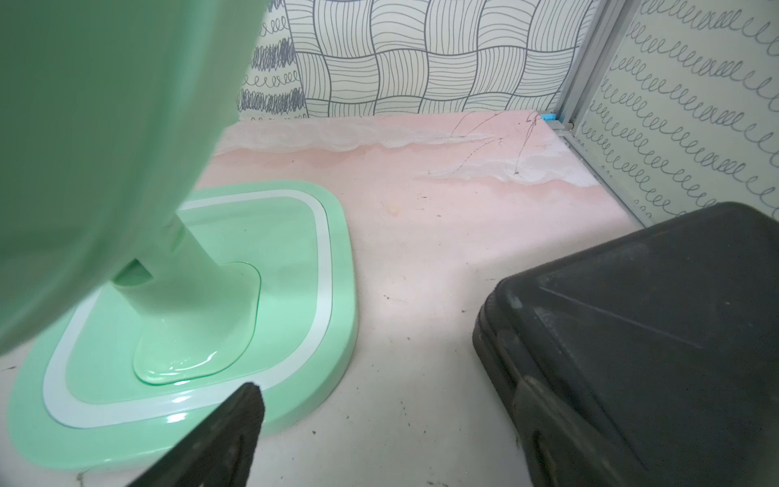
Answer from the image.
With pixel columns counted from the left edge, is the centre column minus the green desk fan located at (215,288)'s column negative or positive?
positive

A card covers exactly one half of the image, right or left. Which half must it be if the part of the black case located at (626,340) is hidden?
right

